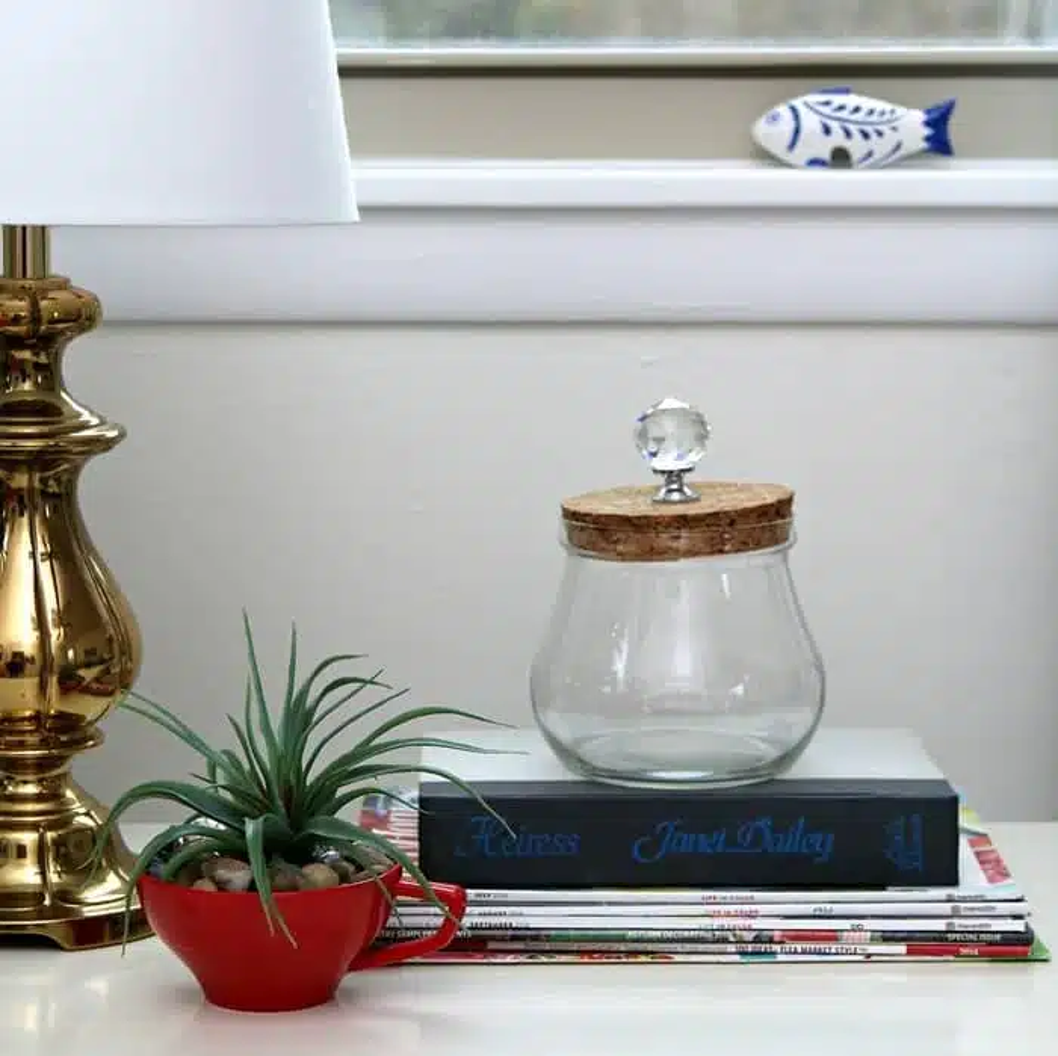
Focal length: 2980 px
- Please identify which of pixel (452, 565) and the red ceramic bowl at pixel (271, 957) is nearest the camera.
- the red ceramic bowl at pixel (271, 957)
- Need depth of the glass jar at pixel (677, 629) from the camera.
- approx. 1.36 meters
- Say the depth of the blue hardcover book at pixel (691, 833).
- approx. 1.32 meters
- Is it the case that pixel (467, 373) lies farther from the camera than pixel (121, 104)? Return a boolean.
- true
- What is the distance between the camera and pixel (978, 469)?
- approx. 1.67 meters
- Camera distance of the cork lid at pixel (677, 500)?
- approx. 1.35 meters
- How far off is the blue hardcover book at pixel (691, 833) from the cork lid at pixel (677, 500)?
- approx. 0.15 meters
